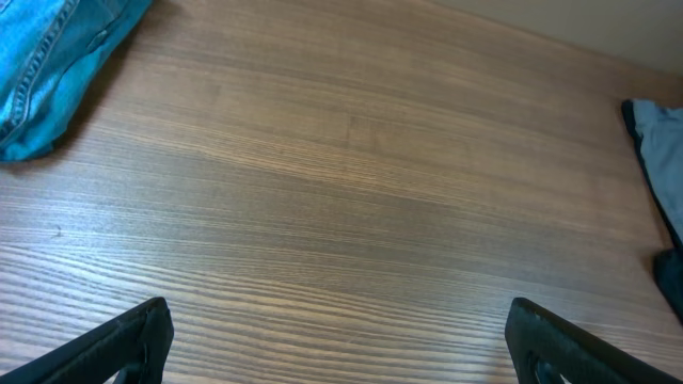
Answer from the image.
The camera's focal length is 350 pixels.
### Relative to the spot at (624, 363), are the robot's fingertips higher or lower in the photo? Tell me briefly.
The robot's fingertips are higher in the photo.

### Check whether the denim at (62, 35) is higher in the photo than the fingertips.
Yes.

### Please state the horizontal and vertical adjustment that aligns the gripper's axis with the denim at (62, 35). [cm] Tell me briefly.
Move the gripper 26.6 centimetres left and 6.3 centimetres up.

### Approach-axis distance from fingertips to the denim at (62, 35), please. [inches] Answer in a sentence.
The gripper's remaining advance to be level with the denim at (62, 35) is 11.3 inches.

